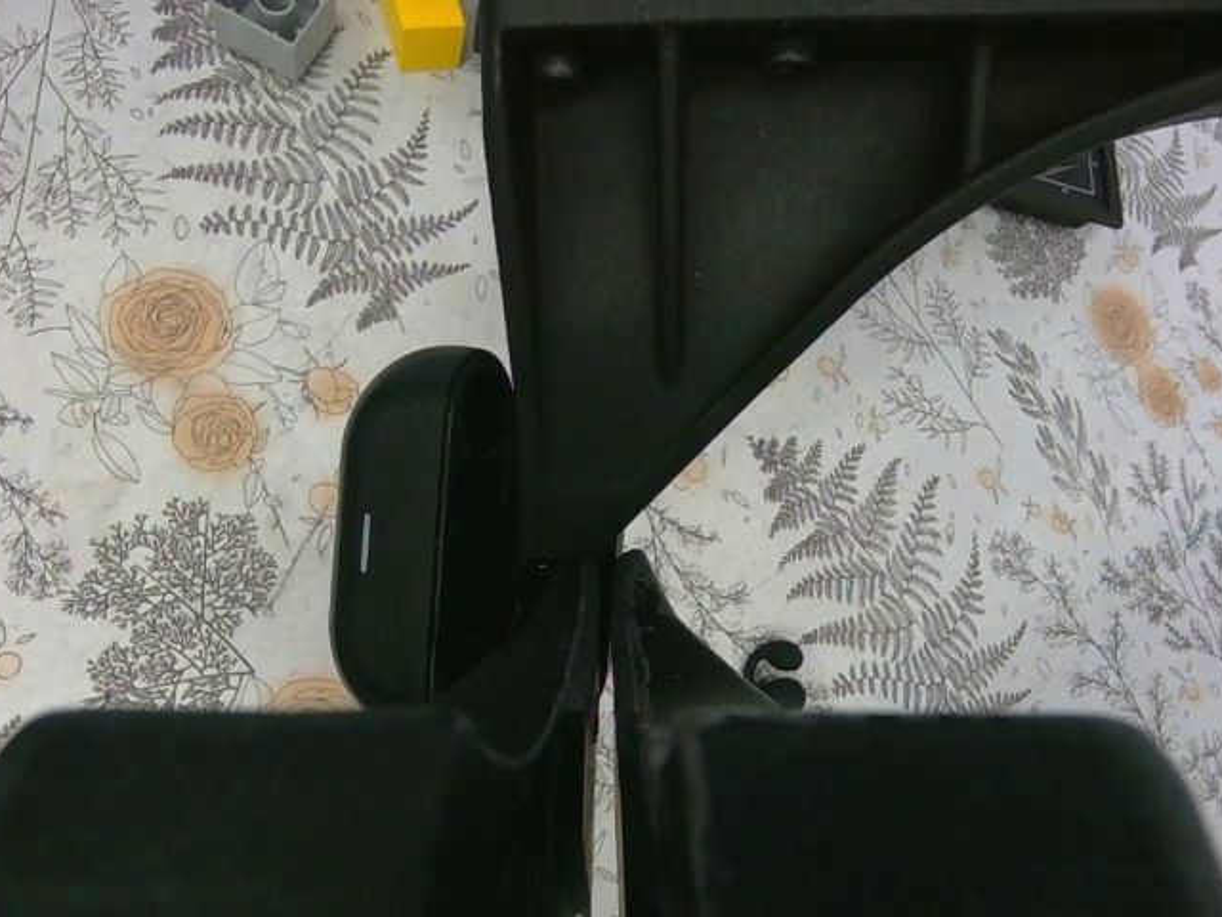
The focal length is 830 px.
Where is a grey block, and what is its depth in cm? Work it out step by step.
Pixel: (273, 42)
Edges: (218, 40), (329, 40)
Size in pixels = 329 - 218 = 111 px
True size ≈ 3.9 cm
Distance = focal length * true size / size in pixels = 830 * 3.9 / 111 = 29.2 cm
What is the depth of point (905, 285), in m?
0.376
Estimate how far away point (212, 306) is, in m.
0.283
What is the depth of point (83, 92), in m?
0.288
